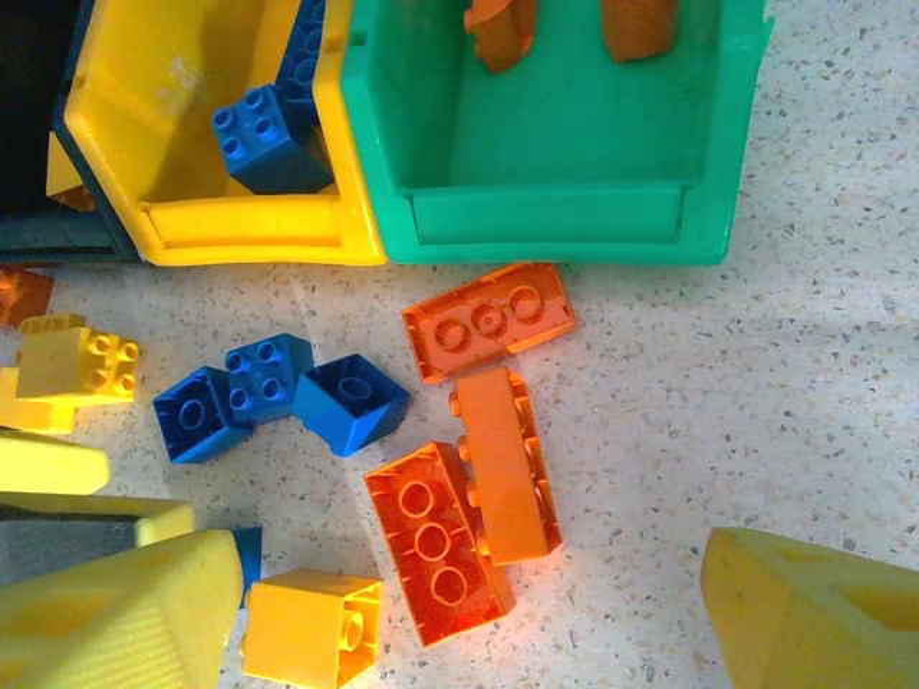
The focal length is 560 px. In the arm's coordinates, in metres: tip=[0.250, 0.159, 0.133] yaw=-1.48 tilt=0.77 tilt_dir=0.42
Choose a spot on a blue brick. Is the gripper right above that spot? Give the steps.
Blue brick: at (349, 402)
Going straight down, the gripper lands at: (570, 524)
Gap right in the image ≈ -0.077 m
Gap up in the image ≈ 0.045 m
Image right, in the arm's axes = (cos(yaw), sin(yaw)) = (cos(-1.48), sin(-1.48)) = (0.091, -0.996)
Image up, in the arm's axes = (-sin(yaw), cos(yaw)) = (0.996, 0.091)
Move = gap right · image right + gap up · image up = -0.077 · (0.091, -0.996) + 0.045 · (0.996, 0.091) = (0.038, 0.081) m
Goal = tip + move = (0.250, 0.159) + (0.038, 0.081) = (0.288, 0.240) m
Distance to move = √(0.038² + 0.081²) = 0.089 m
Lined up (within 0.02 m)? 0.089 ≥ 0.02, so no
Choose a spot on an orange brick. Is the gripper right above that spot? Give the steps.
Orange brick: at (511, 309)
Going straight down, the gripper lands at: (570, 524)
Gap right in the image ≈ -0.017 m
Gap up in the image ≈ 0.081 m
Image right, in the arm's axes = (cos(yaw), sin(yaw)) = (cos(-1.48), sin(-1.48)) = (0.091, -0.996)
Image up, in the arm's axes = (-sin(yaw), cos(yaw)) = (0.996, 0.091)
Move = gap right · image right + gap up · image up = -0.017 · (0.091, -0.996) + 0.081 · (0.996, 0.091) = (0.079, 0.024) m
Goal = tip + move = (0.250, 0.159) + (0.079, 0.024) = (0.329, 0.183) m
Distance to move = √(0.079² + 0.024²) = 0.083 m
Lined up (within 0.02 m)? 0.083 ≥ 0.02, so no
